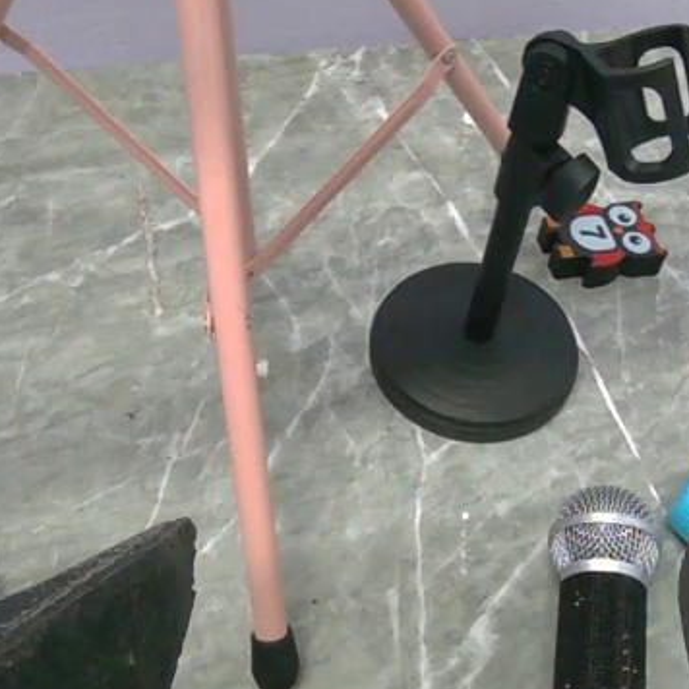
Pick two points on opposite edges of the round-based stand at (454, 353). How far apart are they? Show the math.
True span ≈ 11.2 cm
Opposite edges: (370, 353), (577, 353)
Span in pixels = 577 - 370 = 207 px
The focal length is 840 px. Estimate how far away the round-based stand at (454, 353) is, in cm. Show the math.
Depth = focal length * true span / span in pixels = 840 * 11.2 / 207 = 45.4 cm
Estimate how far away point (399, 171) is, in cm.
53.9
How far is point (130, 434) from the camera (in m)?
0.414
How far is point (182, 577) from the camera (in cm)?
14.3
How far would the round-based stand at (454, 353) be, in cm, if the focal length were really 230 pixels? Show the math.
Depth = focal length * true span / span in pixels = 230 * 11.2 / 207 = 12.4 cm
